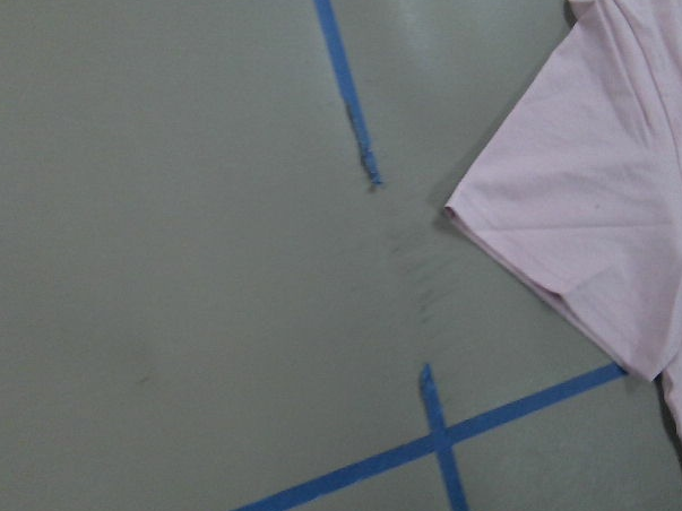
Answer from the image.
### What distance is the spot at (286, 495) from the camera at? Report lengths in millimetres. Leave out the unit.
254

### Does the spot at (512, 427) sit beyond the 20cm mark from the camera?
yep

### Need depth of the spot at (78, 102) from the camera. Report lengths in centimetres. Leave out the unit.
25.3

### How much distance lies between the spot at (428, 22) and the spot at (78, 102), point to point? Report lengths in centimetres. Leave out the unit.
19.0

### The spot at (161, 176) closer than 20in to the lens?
yep

